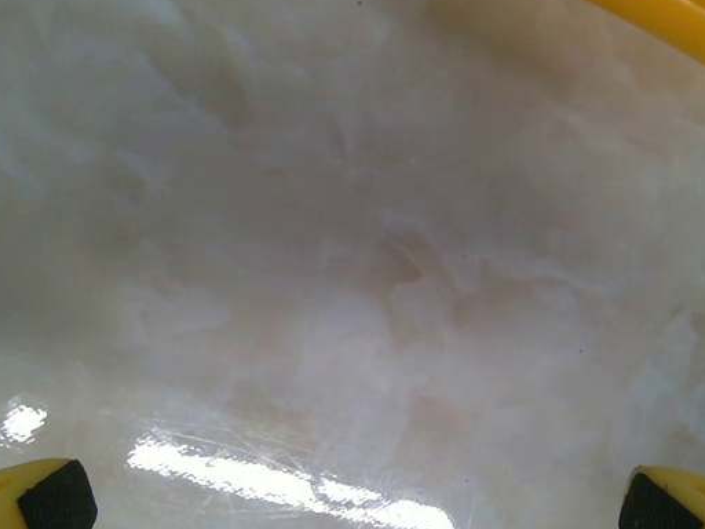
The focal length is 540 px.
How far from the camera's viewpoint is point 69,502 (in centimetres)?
8.6

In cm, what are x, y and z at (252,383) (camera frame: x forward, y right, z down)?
(13.4, -2.5, 3.0)

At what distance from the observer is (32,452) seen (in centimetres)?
12.6

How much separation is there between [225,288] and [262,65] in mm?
52

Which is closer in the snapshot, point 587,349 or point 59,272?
point 59,272

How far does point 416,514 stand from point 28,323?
0.366 feet

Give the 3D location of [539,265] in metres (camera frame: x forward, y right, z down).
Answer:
(0.145, 0.050, 0.000)

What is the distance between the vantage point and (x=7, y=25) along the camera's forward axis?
11.4 centimetres

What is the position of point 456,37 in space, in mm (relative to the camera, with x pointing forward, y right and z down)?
(133, 25, -54)

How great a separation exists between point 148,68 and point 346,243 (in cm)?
5.9

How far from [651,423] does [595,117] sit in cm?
9.2

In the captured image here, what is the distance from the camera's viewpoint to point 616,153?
5.72 inches

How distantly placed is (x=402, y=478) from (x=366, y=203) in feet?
0.248

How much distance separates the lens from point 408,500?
148 millimetres

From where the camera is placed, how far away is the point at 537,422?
0.152 metres

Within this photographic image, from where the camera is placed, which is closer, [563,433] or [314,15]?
[314,15]

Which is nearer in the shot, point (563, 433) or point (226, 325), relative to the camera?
point (226, 325)

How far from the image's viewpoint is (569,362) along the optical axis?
15.2 centimetres

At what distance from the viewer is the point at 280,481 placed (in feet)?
0.457

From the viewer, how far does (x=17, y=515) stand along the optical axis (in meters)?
0.073

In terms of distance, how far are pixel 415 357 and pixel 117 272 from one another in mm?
76
